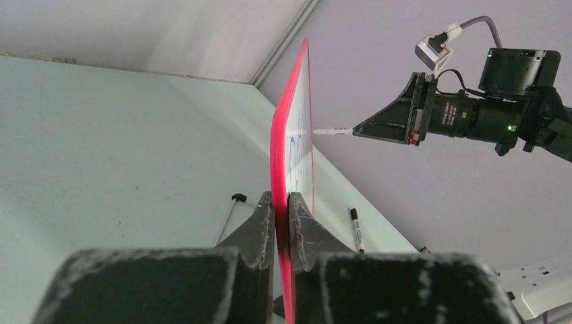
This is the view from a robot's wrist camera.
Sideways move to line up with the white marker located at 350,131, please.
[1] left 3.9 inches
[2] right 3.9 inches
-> 2
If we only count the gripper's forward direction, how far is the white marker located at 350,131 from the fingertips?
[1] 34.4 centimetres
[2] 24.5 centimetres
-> 2
